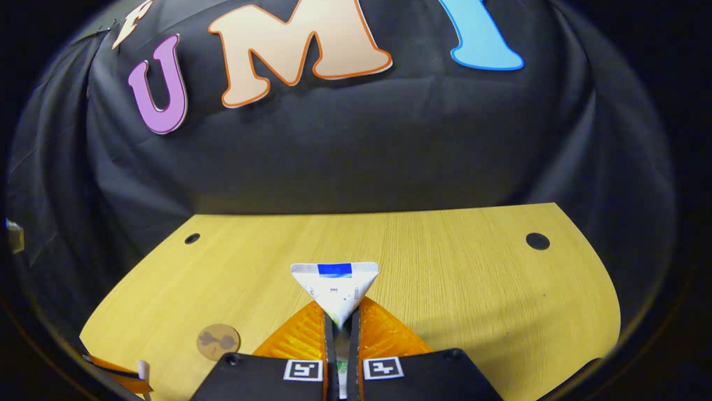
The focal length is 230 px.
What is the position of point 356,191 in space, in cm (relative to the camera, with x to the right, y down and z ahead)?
(0.1, -2.3, 47.2)

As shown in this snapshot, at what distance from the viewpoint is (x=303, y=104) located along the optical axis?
1.282 ft

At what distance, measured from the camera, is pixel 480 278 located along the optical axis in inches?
11.03

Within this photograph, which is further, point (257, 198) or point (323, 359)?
point (257, 198)

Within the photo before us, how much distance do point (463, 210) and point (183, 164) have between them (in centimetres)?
68.7

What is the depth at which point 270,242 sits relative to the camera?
420 millimetres

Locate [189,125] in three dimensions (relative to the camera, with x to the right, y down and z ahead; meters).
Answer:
(-0.390, -0.206, 0.394)

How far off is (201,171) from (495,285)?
0.663m

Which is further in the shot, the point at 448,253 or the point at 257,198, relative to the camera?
the point at 257,198

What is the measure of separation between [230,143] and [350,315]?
0.466 meters

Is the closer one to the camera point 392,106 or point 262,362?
point 262,362

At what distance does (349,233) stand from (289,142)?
23.9 centimetres

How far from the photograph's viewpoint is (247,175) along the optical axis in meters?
0.465

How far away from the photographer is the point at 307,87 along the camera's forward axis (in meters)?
0.375

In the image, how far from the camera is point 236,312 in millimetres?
269

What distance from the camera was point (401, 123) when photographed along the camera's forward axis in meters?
0.395

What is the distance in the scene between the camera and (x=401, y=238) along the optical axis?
0.393 metres
